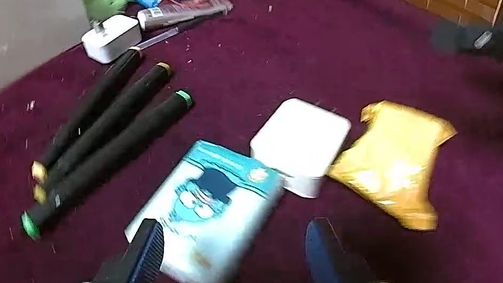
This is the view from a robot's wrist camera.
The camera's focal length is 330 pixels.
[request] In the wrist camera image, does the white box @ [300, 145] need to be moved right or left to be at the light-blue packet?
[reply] left
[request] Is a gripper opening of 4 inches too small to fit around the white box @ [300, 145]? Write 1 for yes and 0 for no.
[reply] 0
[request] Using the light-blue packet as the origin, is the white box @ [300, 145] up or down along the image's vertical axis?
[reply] up
